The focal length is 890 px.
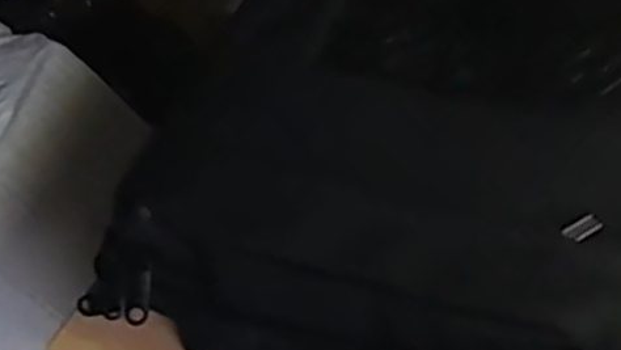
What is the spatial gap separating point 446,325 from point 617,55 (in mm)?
207

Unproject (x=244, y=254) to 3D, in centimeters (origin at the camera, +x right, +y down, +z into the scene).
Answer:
(-2.9, 3.5, 40.4)

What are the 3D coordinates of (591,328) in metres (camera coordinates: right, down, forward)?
(0.118, 0.064, 0.372)

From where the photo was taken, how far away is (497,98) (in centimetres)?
48.2

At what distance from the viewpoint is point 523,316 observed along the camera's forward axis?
1.239 ft

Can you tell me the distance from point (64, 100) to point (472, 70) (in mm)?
386

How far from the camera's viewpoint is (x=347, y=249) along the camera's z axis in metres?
0.398

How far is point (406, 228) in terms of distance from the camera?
0.406m

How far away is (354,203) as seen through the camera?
41.3 centimetres

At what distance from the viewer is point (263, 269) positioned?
401mm

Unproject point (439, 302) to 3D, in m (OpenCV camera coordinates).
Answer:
(0.056, 0.054, 0.384)

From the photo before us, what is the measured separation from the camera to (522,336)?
37.5cm

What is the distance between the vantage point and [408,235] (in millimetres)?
403

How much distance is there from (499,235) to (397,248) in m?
0.048

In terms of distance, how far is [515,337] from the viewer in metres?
0.376
